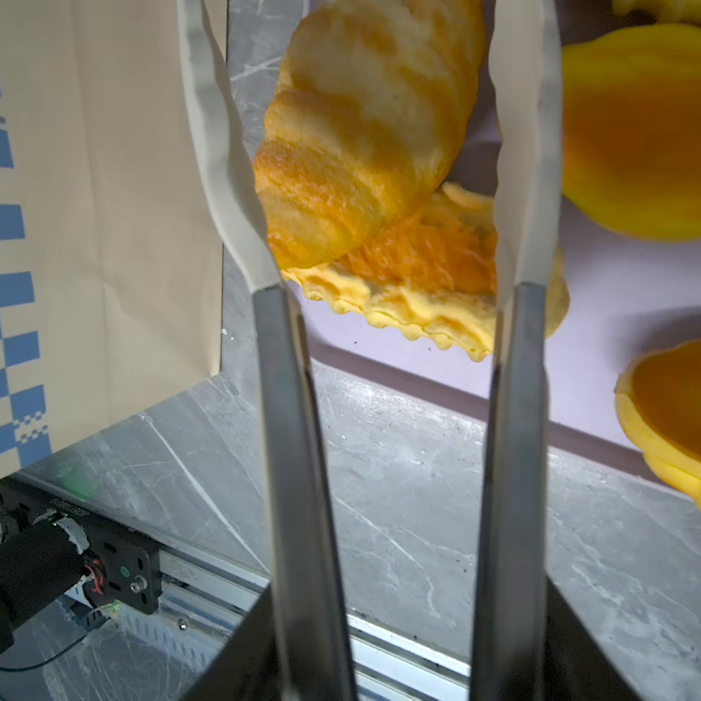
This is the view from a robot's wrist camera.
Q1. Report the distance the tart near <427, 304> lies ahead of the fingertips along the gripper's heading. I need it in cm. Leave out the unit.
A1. 8.8

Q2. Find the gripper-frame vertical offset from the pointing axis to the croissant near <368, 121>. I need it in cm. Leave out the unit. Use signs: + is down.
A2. -8.9

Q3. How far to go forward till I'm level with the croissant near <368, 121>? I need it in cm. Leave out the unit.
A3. 8.0

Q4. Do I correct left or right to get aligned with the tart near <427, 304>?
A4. right

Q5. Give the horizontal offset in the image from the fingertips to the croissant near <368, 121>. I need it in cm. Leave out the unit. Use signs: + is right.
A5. -1.1

